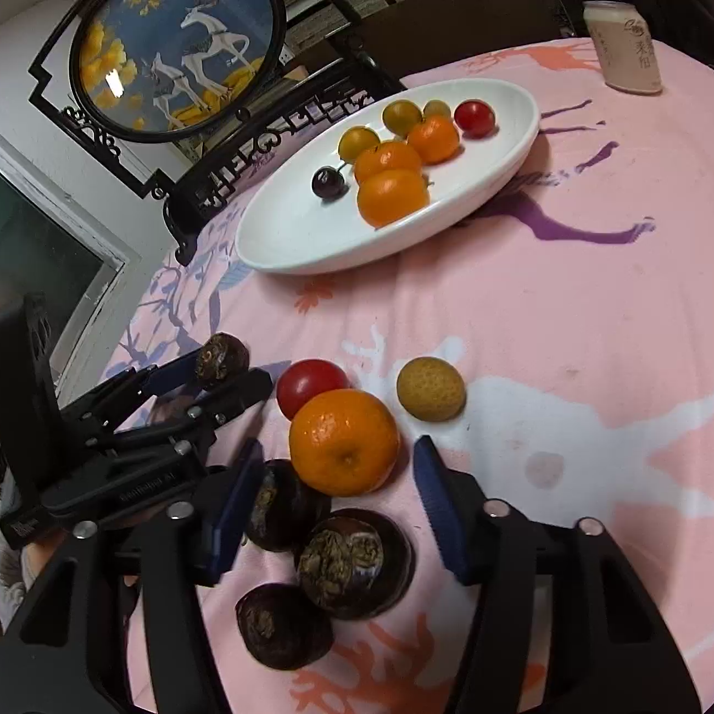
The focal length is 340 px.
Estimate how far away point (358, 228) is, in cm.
21.3
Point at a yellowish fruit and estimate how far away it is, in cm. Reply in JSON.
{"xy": [431, 389], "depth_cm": 11.4}
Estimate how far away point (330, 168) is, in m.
0.241
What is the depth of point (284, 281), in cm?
24.0
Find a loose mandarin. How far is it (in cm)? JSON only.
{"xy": [344, 442], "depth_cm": 10.7}
